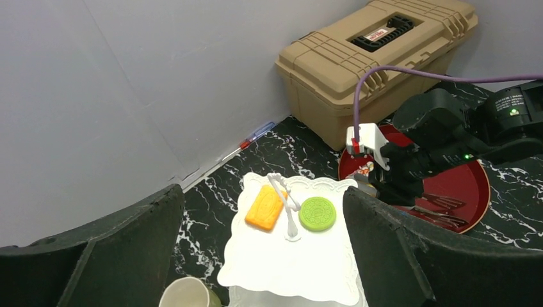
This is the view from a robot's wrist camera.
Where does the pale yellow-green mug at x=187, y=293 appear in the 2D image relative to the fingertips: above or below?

below

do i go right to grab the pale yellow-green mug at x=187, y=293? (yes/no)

no

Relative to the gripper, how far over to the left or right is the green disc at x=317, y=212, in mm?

right by 64

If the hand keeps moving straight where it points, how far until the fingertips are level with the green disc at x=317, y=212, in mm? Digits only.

77

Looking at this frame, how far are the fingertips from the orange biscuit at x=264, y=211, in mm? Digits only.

197

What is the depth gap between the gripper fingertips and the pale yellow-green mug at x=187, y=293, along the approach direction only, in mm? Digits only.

36

